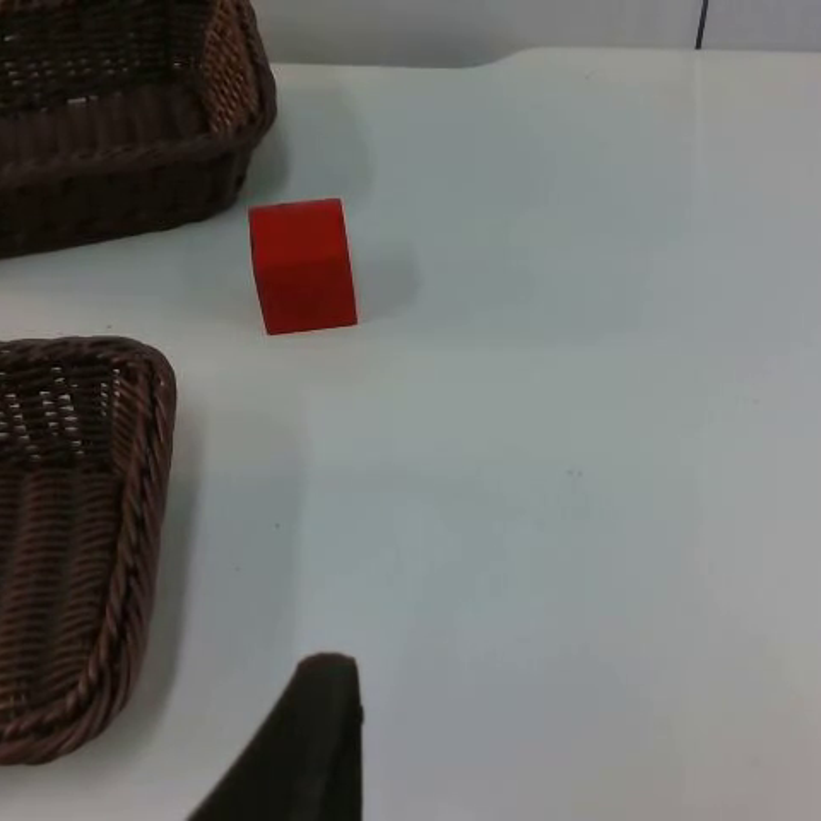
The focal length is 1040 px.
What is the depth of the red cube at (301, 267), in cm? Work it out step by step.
Real size ≈ 6.7 cm
Edges: (293, 203), (310, 330)
Size in the image = √((310 - 293)² + (330 - 203)²) = 128 px
Depth = focal length · real size / size in the image = 1040 · 6.7 / 128 = 54.4 cm
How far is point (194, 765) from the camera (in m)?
0.41
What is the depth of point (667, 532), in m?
0.46
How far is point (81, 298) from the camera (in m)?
0.58
